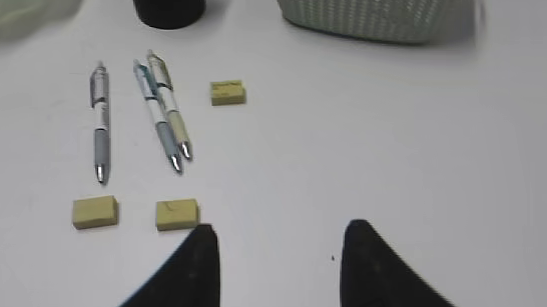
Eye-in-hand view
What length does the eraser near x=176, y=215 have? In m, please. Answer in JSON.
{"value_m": 0.032}
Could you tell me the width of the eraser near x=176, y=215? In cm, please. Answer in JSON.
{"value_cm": 2.2}
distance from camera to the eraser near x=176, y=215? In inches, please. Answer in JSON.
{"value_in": 14.8}
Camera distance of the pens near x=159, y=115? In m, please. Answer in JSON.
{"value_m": 0.440}
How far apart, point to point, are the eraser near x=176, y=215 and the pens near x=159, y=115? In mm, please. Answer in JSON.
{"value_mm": 108}
